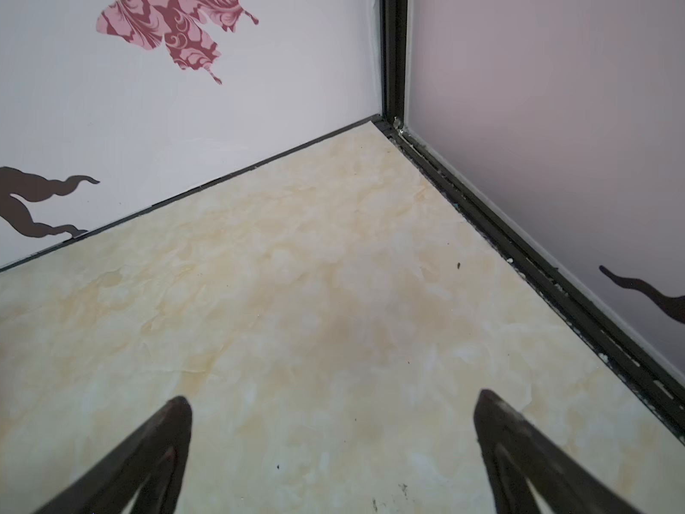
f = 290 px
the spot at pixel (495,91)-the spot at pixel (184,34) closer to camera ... The spot at pixel (495,91)
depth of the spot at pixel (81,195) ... 0.42 meters
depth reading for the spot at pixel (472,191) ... 0.40 meters
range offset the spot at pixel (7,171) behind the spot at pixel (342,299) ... 0.07 meters
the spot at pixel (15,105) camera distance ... 0.33 meters
